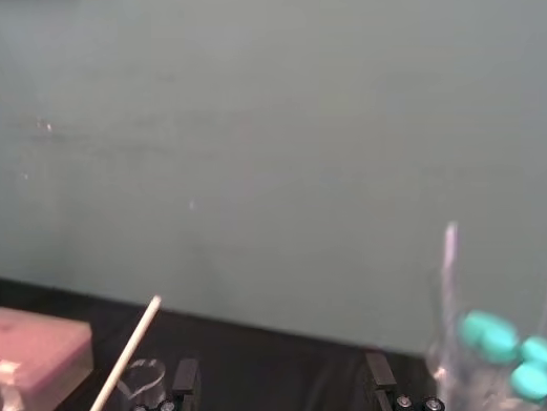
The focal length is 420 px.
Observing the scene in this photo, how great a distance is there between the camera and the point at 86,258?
0.911 m

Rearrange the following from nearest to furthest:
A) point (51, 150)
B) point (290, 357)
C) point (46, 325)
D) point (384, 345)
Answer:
1. point (46, 325)
2. point (290, 357)
3. point (384, 345)
4. point (51, 150)

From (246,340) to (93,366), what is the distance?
0.554ft

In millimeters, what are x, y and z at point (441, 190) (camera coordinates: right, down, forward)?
(270, -23, 677)

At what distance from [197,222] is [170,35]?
34.1 cm

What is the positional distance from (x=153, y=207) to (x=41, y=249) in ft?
1.107

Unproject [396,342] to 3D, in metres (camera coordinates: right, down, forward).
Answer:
(0.229, 0.255, 0.767)

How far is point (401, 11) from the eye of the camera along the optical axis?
62.7 centimetres

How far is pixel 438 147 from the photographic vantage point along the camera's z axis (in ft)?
2.174

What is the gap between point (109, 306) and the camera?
21.33 inches

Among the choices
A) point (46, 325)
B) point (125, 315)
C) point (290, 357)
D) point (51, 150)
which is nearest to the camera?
point (46, 325)

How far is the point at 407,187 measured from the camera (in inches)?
27.12

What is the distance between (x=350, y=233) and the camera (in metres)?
0.734

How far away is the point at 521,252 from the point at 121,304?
0.619 metres

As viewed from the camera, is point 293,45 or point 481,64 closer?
point 481,64

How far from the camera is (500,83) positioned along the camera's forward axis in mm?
620

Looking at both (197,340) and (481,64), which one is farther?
(481,64)

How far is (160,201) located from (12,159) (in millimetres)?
369

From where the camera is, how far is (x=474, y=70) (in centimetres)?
62.4

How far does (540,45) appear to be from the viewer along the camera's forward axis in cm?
59.8

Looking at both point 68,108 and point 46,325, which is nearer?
point 46,325

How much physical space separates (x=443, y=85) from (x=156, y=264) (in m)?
0.629

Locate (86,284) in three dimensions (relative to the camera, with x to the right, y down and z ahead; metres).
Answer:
(-0.434, 0.183, 0.935)
